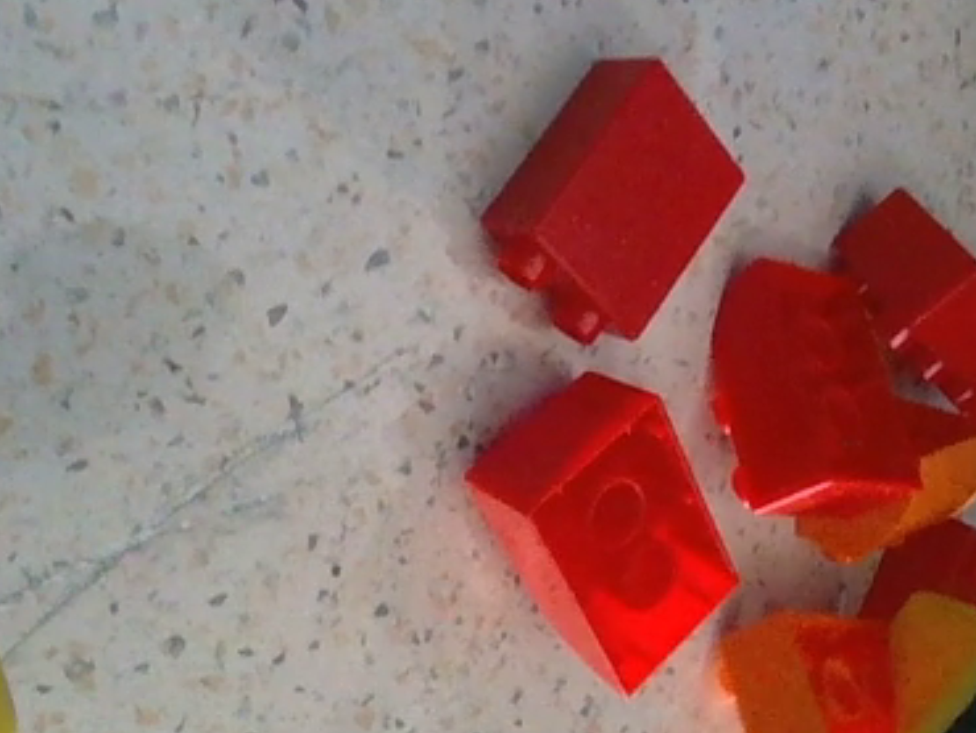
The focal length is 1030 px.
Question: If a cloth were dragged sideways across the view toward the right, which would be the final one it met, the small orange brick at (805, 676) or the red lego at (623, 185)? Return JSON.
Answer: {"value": "the small orange brick"}

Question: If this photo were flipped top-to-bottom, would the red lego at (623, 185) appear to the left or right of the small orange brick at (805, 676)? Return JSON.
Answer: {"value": "left"}

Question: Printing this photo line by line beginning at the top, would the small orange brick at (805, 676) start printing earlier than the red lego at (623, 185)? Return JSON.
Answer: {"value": "no"}

